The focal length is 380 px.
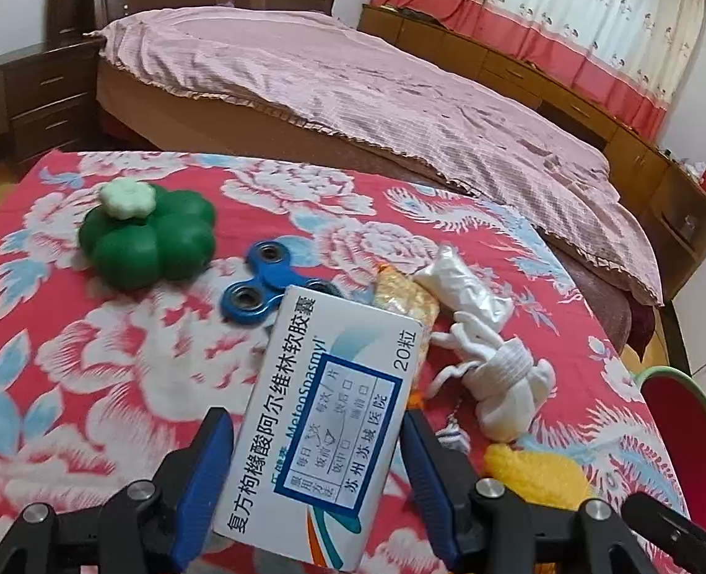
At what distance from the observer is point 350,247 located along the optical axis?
29.0 centimetres

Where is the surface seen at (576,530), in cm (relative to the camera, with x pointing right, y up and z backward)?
(5.2, -5.3, -6.2)

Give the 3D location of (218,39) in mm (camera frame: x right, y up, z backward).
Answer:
(-466, 929, -1129)

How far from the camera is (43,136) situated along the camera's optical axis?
1.018 metres

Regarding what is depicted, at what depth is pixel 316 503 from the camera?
103 mm

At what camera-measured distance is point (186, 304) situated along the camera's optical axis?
20.5cm

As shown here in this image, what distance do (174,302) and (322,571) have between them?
0.535 ft

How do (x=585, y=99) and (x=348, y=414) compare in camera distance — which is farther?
(x=585, y=99)

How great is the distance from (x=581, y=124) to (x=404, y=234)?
289.5 cm

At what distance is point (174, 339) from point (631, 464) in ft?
1.086

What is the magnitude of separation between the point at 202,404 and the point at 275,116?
2.642 feet

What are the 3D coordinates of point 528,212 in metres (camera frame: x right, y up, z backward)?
(0.350, 0.151, -0.693)

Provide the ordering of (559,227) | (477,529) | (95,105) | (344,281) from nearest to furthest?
(477,529) → (344,281) → (559,227) → (95,105)

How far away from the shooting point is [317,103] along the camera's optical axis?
0.823m

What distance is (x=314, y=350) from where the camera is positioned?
12.0 cm

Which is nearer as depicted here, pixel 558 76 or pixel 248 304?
pixel 248 304

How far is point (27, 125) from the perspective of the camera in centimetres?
93.2

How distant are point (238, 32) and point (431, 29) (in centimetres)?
202.8

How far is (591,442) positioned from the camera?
21.6 cm

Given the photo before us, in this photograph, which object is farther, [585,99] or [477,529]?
[585,99]

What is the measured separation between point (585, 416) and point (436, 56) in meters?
3.165

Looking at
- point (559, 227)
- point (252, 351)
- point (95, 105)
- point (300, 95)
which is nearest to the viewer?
point (252, 351)

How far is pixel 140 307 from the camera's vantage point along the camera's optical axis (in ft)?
0.634
